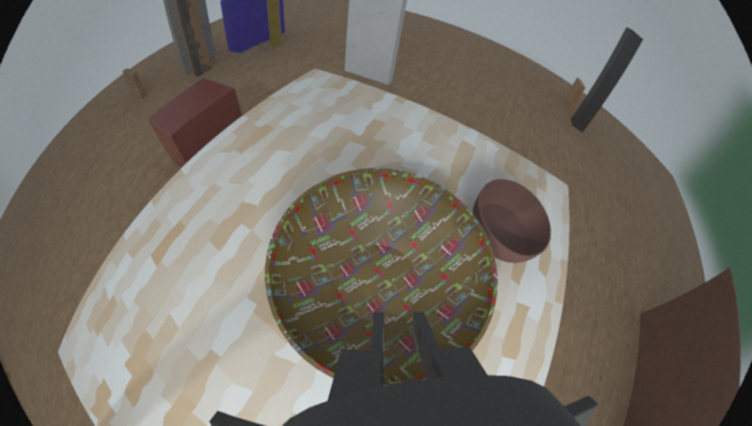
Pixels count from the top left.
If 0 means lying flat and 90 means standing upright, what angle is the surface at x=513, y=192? 82 deg
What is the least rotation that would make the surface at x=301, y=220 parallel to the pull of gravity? 33 deg
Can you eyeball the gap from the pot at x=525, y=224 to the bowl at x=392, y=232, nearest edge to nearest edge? 2.6 cm
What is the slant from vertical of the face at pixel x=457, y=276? 50 deg
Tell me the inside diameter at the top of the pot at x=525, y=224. 13.2 cm
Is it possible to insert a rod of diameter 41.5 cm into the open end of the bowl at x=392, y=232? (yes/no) no
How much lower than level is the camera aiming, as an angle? 58 deg
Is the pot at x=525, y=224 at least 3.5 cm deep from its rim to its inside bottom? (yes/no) yes
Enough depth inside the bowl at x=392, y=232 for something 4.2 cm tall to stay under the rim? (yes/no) yes
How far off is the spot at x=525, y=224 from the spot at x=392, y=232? 24.0 cm
